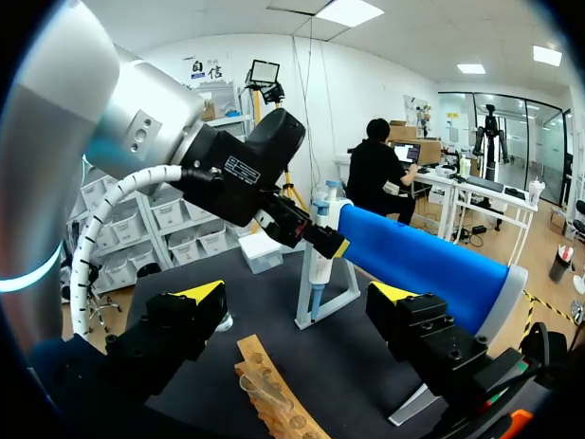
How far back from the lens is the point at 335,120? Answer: 259.8 cm
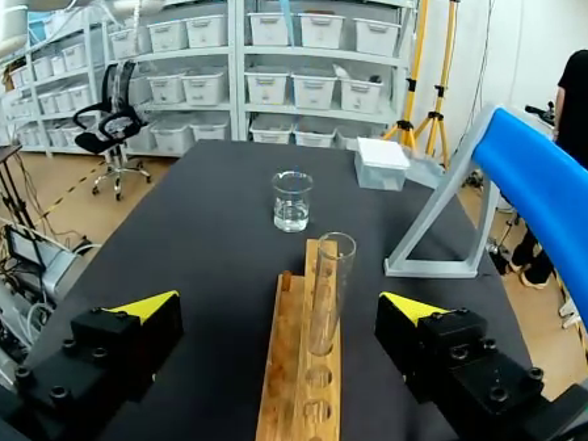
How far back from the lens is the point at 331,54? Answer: 152.0 cm
